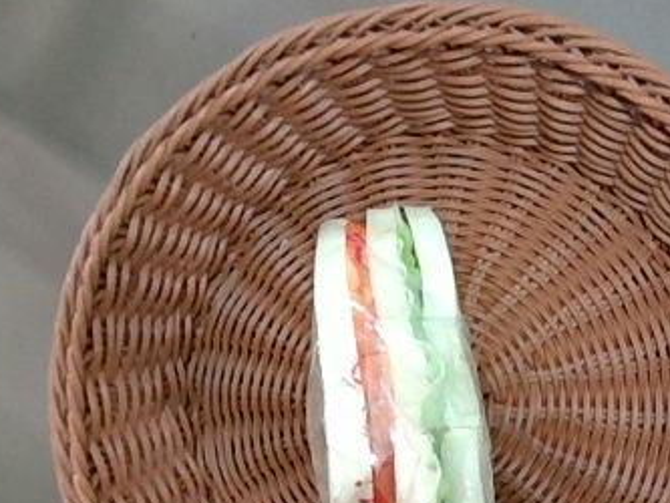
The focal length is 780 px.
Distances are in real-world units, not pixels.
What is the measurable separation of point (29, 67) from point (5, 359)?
135 millimetres

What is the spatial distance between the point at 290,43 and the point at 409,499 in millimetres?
174

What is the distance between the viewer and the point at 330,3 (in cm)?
36.1

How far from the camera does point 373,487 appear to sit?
21.6cm

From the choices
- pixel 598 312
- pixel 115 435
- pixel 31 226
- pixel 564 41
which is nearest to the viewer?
pixel 564 41

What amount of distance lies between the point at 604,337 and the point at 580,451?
0.048 meters

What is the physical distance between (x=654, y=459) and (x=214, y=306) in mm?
197

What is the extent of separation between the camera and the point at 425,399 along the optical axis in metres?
0.238

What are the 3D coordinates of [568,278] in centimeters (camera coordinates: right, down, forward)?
(9.4, 1.0, 30.8)

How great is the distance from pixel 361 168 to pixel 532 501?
156 millimetres

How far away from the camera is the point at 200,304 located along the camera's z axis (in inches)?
13.85

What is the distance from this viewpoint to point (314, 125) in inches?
12.79

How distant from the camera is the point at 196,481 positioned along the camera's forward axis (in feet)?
1.125

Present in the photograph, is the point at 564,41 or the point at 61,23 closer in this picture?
the point at 564,41

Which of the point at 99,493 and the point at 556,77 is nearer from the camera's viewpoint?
the point at 556,77

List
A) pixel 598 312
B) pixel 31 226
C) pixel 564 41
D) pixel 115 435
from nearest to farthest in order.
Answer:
pixel 564 41 → pixel 598 312 → pixel 115 435 → pixel 31 226

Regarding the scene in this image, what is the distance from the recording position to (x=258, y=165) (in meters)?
0.335

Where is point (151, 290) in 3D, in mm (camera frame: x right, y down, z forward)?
(-73, 17, 334)

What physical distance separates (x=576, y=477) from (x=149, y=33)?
0.272 m

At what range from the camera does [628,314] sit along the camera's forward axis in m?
0.301

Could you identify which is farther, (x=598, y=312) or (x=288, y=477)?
(x=288, y=477)

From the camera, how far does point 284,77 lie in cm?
30.3

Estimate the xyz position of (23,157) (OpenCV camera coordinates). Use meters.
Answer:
(-0.141, -0.041, 0.393)
